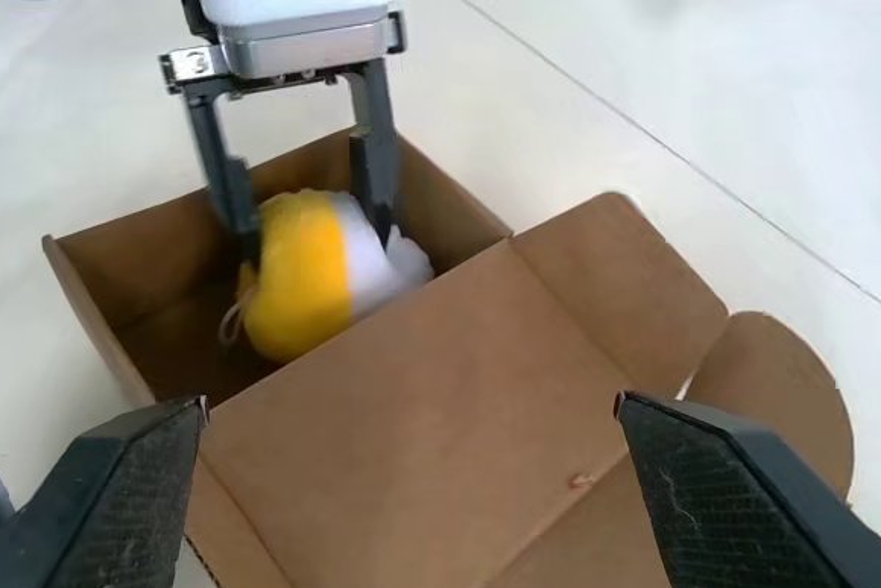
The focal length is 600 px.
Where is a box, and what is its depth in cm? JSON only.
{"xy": [419, 520], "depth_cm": 19.8}
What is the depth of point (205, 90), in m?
0.196
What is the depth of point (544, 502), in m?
0.215
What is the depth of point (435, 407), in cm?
21.0
